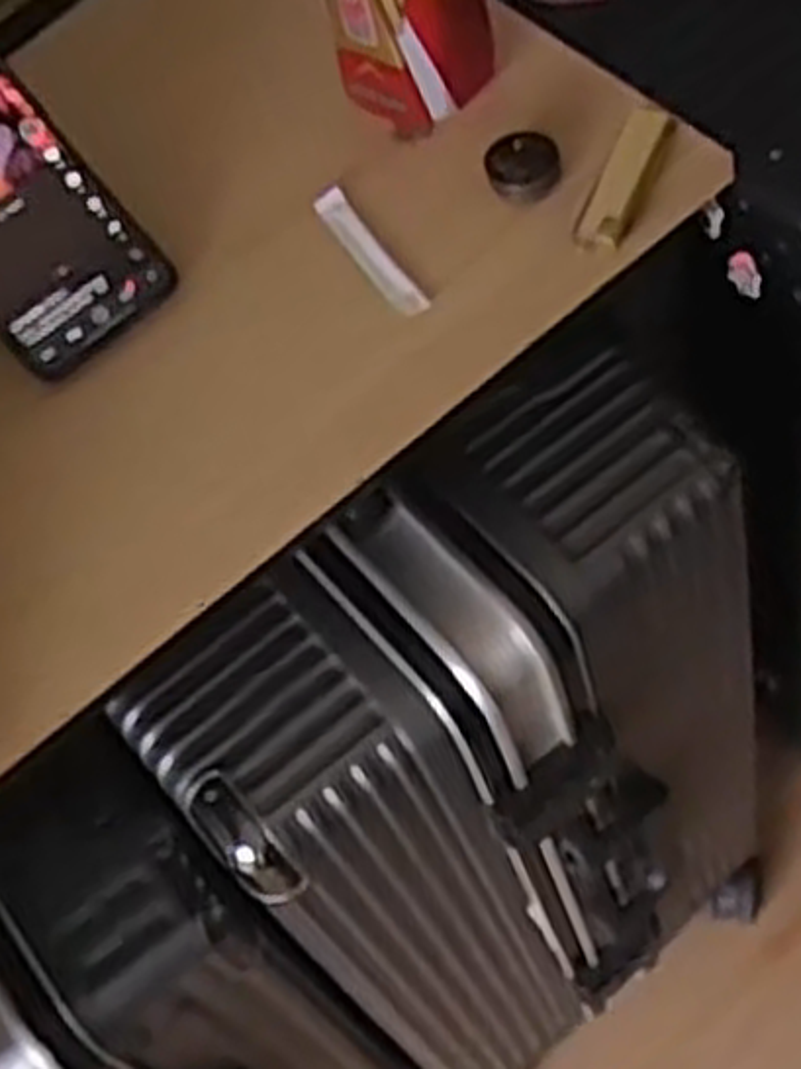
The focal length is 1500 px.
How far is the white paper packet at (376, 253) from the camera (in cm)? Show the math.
Endpoints: (321, 193), (419, 314)
True span ~ 7.0 cm
Apparent span = sqrt((419 - 321)**2 + (314 - 193)**2) = 156 px
Distance = focal length * true span / apparent span = 1500 * 7.0 / 156 = 67.3 cm
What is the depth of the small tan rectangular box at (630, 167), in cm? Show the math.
Endpoints: (652, 105), (589, 247)
True span ~ 6.9 cm
Apparent span = sqrt((652 - 589)**2 + (247 - 105)**2) = 155 px
Distance = focal length * true span / apparent span = 1500 * 6.9 / 155 = 66.8 cm
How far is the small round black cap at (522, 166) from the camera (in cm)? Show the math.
Endpoints: (483, 166), (562, 167)
True span ~ 3.5 cm
Apparent span = sqrt((562 - 483)**2 + (167 - 166)**2) = 79 px
Distance = focal length * true span / apparent span = 1500 * 3.5 / 79 = 66.5 cm
